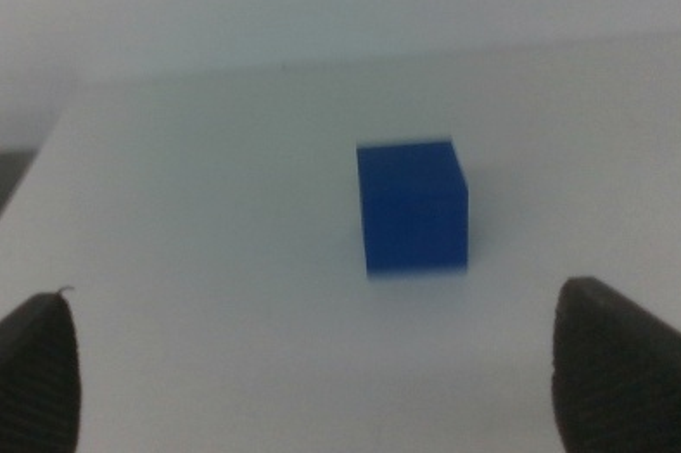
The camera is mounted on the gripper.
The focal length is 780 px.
The approach-axis offset between the TCP and the blue cube is 23.5 centimeters.
With the gripper as reference, the blue cube sits to the right.
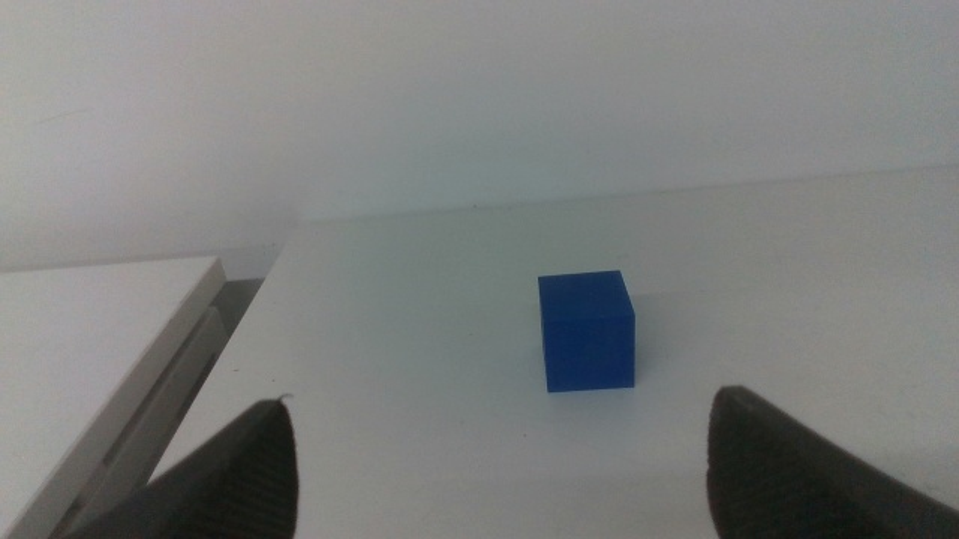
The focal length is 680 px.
The approach-axis offset between the TCP and the blue cube is 23.4 centimeters.
With the gripper as reference, the blue cube sits to the right.
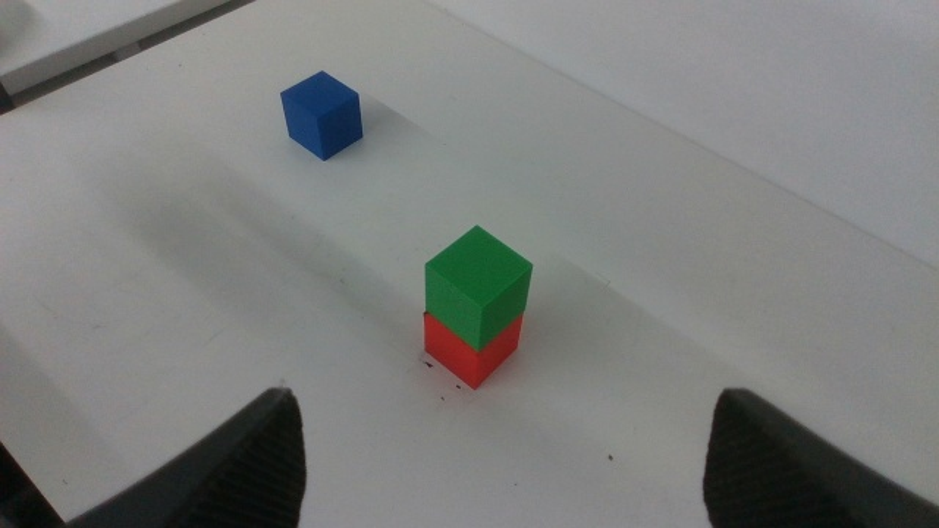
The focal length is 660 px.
The approach-axis offset between the TCP and the green cube at pixel column 477, row 283 is 27.9 centimeters.
